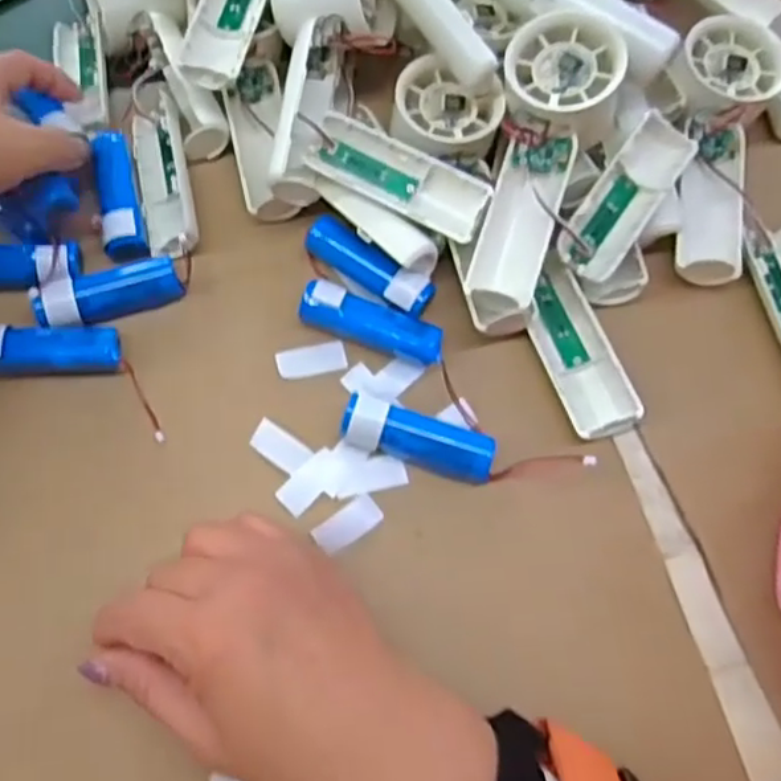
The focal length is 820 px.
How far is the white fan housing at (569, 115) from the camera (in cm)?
41.3
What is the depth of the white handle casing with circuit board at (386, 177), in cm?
42.5
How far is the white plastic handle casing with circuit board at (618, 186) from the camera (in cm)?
42.2
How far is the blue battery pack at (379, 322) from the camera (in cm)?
41.5
